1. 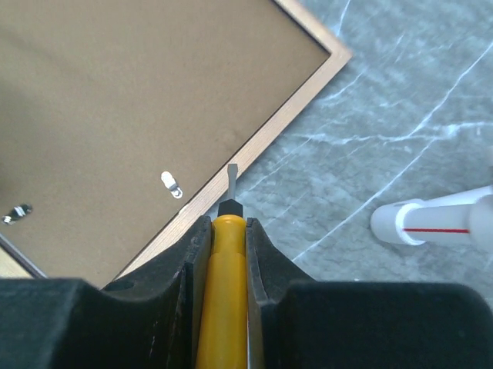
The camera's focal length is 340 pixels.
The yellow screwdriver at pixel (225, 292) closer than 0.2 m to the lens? yes
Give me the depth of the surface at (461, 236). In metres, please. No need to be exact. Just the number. 0.20
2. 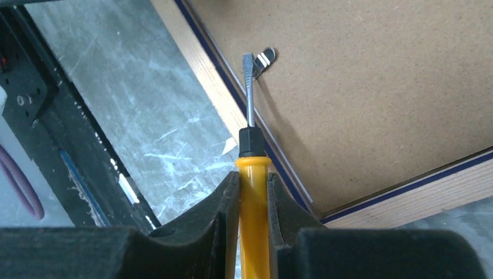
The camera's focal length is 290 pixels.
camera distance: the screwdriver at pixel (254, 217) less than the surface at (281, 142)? yes
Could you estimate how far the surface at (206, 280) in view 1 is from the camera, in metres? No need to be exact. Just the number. 0.11
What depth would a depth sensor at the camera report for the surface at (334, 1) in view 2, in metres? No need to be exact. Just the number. 0.14
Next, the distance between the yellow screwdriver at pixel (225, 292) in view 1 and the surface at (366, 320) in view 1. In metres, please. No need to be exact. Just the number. 0.08
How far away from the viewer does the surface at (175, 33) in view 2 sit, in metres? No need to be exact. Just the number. 0.18
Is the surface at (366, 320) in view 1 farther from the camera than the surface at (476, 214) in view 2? no
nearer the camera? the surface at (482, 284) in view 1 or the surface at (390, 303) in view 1 surface at (390, 303) in view 1
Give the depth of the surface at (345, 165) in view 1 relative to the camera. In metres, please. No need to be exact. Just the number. 0.31
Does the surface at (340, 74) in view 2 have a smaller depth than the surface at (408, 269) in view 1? yes
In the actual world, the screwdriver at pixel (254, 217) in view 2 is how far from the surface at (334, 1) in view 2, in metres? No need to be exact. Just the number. 0.11
